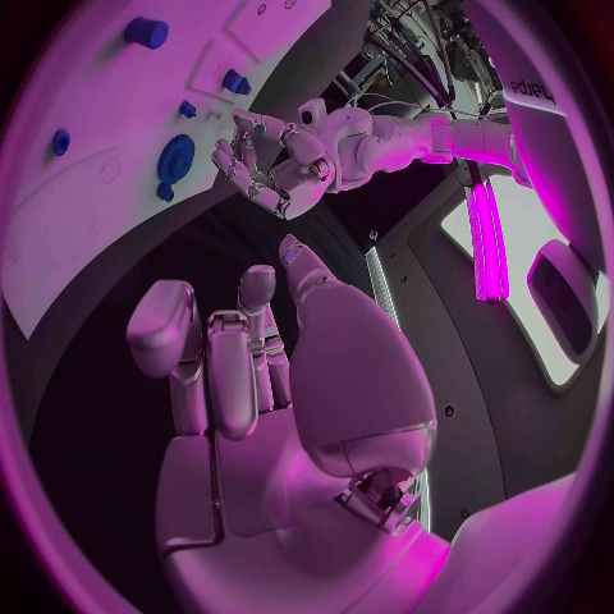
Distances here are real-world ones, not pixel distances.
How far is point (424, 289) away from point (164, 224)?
7.268 ft

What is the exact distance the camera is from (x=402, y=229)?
8.041 feet

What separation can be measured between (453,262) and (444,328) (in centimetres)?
66.8

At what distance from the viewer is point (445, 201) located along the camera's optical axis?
6.094 ft

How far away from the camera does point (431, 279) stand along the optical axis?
1.665 metres

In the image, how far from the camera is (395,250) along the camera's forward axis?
7.830ft

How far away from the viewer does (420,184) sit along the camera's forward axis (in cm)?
223.3

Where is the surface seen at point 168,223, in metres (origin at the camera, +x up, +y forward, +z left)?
(0.130, 0.261, 0.260)

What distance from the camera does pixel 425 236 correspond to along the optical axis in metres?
1.987

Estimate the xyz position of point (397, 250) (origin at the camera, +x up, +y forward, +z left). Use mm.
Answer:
(697, 2365, -1456)

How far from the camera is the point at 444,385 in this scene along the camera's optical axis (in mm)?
1150

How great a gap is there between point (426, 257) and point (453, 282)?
51.3 cm

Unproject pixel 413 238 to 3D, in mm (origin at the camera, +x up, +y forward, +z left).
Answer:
(804, 2159, -1641)

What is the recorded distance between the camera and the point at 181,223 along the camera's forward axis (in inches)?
12.15

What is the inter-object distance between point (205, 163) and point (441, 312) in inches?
78.90

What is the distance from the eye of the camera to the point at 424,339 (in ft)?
4.851
